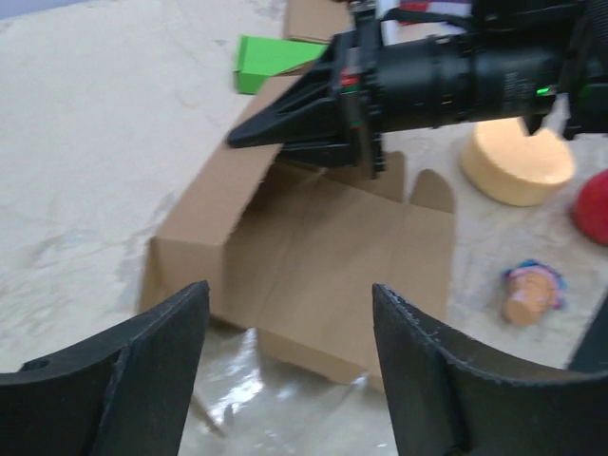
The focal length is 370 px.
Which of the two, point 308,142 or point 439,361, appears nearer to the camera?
point 439,361

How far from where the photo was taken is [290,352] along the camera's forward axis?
27.2 cm

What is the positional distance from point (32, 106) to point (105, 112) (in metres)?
0.071

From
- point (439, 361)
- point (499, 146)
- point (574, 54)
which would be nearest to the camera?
point (439, 361)

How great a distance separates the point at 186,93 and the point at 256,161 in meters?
0.247

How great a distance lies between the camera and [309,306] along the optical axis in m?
0.294

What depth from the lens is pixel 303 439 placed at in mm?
241

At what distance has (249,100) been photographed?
1.413 ft

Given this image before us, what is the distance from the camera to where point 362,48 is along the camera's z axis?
22.6 centimetres

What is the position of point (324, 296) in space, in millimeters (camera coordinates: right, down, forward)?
(12, 53, 301)

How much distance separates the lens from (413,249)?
1.117 feet

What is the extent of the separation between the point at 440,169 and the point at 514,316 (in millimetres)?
179

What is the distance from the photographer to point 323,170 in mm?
375

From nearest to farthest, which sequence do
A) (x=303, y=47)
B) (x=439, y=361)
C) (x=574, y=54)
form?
(x=439, y=361), (x=574, y=54), (x=303, y=47)

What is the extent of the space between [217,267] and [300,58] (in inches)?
13.45

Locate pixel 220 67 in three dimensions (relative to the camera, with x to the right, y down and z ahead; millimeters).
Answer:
(-111, -203, 458)

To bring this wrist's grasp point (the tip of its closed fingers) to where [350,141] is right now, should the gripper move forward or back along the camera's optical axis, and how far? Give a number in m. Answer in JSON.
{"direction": "forward", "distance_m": 0.086}

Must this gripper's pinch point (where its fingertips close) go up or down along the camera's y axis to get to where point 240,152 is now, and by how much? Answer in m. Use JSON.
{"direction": "up", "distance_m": 0.075}

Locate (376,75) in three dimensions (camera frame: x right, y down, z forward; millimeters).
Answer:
(39, -92, 218)

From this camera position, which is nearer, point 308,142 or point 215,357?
point 308,142

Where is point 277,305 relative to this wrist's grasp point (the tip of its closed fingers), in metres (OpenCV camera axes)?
(-0.017, 0.034, 0.143)

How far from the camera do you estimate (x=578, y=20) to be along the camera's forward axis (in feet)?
0.640

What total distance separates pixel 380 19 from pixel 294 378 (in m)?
0.255

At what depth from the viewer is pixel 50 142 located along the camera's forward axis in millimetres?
353

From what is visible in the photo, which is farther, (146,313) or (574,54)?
(574,54)

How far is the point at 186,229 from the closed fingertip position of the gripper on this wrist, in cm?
8.4

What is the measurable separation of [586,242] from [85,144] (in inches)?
20.13
